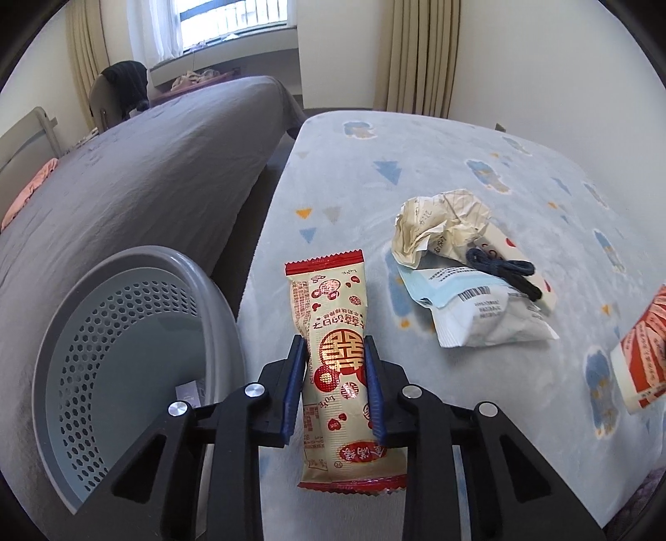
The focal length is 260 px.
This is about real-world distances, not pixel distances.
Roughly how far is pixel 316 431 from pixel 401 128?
441 millimetres

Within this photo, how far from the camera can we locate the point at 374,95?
149.2cm

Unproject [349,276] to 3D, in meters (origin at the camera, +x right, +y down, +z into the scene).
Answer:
(0.009, -0.001, 0.141)

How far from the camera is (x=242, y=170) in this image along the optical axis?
619mm

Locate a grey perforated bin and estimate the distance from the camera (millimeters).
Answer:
(125, 366), 239 millimeters

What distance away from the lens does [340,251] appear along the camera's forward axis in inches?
7.92

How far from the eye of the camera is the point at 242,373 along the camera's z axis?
0.450ft

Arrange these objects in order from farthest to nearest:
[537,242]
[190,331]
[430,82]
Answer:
1. [430,82]
2. [190,331]
3. [537,242]

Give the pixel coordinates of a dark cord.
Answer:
(506, 273)

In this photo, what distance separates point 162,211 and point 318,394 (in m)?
0.413

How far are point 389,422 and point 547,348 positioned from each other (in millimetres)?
166

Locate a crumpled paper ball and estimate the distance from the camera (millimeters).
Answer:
(441, 225), 170 millimeters

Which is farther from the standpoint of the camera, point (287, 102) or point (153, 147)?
point (287, 102)

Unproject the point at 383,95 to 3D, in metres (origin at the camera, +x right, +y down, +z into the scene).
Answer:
(0.341, -1.262, 1.402)

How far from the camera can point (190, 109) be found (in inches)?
19.04

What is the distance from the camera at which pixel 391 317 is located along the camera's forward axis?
0.165 meters

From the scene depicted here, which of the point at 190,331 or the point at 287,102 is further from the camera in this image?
the point at 287,102

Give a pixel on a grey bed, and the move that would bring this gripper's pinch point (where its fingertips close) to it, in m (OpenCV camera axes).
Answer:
[125, 179], offset (-0.349, -0.201, 0.166)

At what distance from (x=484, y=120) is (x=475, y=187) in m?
1.227

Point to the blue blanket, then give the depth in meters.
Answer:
(416, 137), 0.349 meters

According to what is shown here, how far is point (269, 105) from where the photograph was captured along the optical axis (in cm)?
72.6

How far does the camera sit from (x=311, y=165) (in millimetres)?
288
